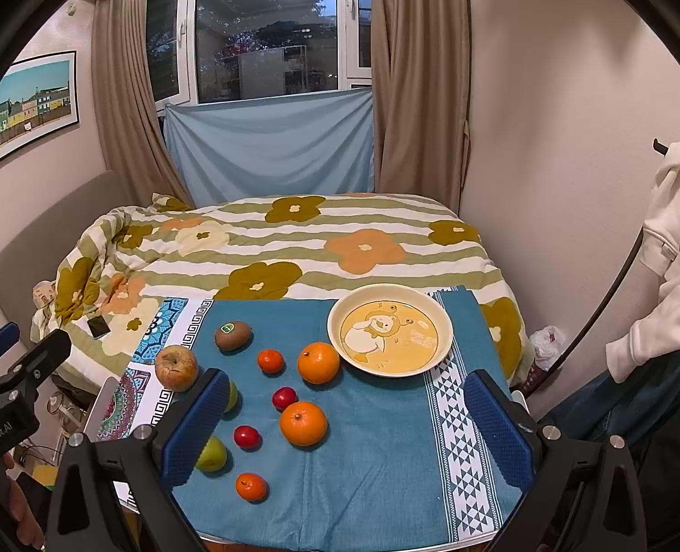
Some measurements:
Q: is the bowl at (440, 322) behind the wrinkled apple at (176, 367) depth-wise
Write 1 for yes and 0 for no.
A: 1
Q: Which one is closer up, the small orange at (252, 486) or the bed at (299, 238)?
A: The small orange.
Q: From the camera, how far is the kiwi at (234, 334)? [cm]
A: About 41.7 cm.
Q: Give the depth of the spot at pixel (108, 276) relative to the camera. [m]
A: About 0.838 m.
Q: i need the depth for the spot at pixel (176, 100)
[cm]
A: About 123.8 cm.
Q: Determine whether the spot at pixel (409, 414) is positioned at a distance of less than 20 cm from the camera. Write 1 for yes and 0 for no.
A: 0
